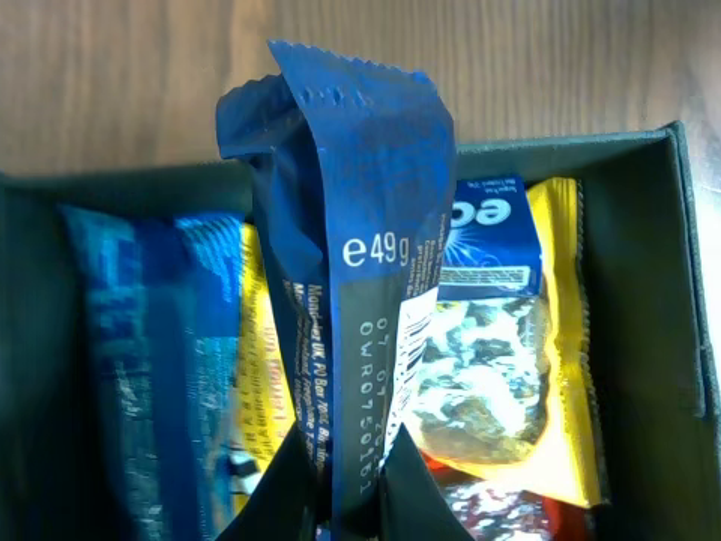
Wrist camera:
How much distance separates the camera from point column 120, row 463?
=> About 0.132 m
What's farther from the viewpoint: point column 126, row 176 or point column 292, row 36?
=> Point column 292, row 36
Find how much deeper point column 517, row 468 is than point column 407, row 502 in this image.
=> About 0.093 m
